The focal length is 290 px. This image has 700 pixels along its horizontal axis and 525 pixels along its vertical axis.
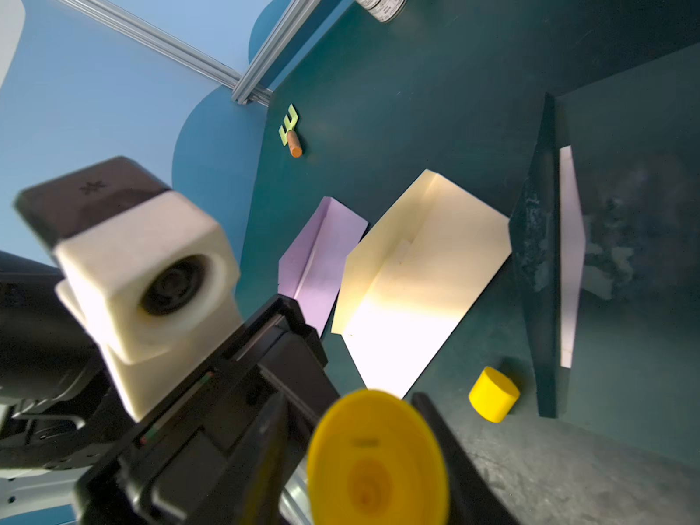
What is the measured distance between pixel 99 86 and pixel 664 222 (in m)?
0.908

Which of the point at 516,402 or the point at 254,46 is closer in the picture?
the point at 516,402

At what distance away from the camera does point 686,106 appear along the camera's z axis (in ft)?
0.581

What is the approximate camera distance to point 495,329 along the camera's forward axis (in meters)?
0.245

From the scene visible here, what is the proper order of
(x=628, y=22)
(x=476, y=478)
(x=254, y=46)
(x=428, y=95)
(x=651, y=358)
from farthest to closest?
(x=254, y=46) > (x=428, y=95) > (x=628, y=22) > (x=651, y=358) > (x=476, y=478)

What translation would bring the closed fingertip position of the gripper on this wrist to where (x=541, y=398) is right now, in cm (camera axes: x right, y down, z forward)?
(13.0, 4.1, 11.5)

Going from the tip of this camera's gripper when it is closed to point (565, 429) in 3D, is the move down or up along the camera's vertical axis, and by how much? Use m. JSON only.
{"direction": "down", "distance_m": 0.056}

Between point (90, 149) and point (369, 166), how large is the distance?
2.027ft

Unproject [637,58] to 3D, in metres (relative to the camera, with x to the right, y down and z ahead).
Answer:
(0.195, -0.129, 0.197)

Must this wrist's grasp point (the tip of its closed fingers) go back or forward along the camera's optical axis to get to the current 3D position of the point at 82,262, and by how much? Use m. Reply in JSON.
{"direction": "back", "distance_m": 0.037}

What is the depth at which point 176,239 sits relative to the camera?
6.8 cm

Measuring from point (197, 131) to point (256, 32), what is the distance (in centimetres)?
26.1

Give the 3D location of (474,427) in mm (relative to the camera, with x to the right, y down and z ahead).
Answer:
(100, 123, 248)

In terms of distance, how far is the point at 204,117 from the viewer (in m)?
0.725

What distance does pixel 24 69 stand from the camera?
530 mm

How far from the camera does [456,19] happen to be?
0.323 metres

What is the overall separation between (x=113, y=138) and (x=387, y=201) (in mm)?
648

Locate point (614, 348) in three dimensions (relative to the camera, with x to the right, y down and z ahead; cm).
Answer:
(16.2, 4.8, 18.9)

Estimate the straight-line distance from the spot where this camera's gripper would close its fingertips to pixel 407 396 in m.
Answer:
0.222

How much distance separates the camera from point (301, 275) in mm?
495

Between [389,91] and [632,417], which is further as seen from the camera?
[389,91]

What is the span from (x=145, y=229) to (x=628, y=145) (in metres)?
0.273

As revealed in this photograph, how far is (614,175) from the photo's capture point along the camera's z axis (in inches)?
7.86

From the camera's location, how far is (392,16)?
0.412 meters

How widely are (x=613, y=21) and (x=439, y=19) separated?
19.0 centimetres

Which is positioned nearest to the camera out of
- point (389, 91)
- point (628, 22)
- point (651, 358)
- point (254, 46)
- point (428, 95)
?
point (651, 358)

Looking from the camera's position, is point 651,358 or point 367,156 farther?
point 367,156
